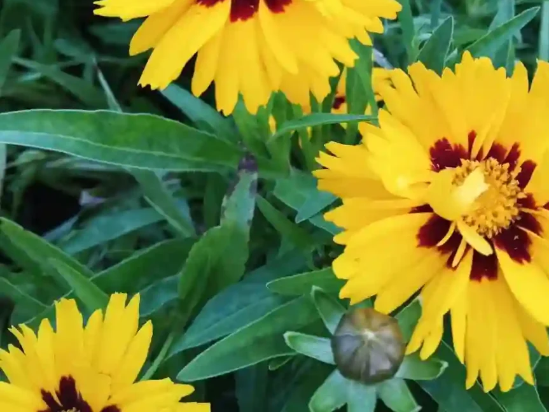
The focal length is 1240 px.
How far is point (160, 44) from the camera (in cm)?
19.4
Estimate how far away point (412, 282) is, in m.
0.18
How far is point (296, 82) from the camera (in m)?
0.20
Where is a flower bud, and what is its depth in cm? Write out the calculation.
Location: (368, 346)
Edge pixels: (352, 309), (382, 381)
Size in the image = sqrt((382 - 352)**2 + (381 - 309)**2) = 78 px
Real size ~ 1.1 cm
Distance from the camera = focal length * real size / size in the image = 1240 * 1.1 / 78 = 17.5 cm
